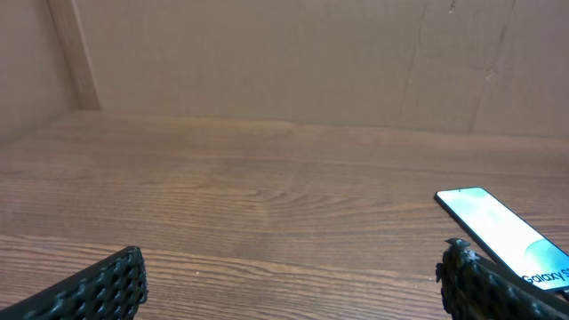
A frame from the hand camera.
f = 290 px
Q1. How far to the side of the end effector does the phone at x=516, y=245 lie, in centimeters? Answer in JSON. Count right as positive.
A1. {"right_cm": 25.5}

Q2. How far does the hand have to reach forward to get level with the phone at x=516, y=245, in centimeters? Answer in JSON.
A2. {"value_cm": 17.1}

